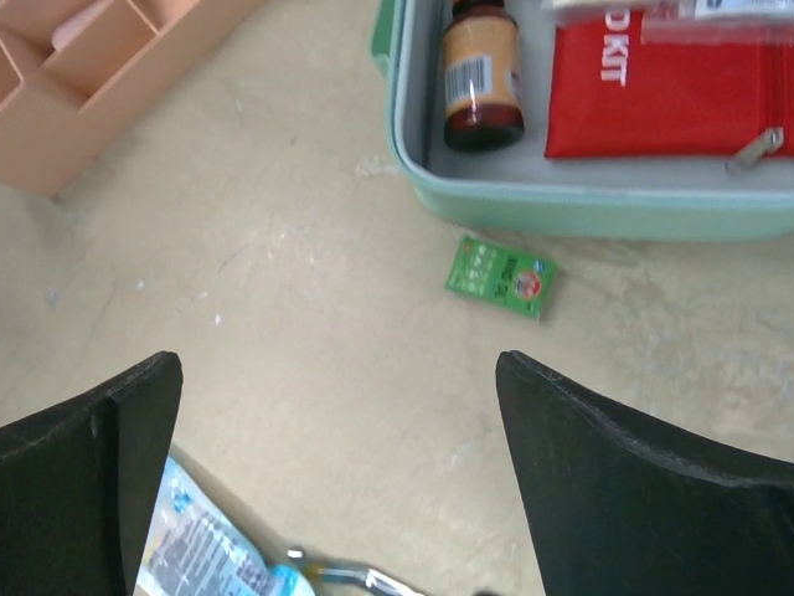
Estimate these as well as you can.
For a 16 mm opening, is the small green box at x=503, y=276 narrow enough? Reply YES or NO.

NO.

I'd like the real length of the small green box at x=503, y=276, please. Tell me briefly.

Looks like 55 mm.

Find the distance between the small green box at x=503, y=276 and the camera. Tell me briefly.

About 309 mm from the camera.

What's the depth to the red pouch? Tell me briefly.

It's 283 mm away.

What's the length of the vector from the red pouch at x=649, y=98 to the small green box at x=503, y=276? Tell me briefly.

roughly 120 mm

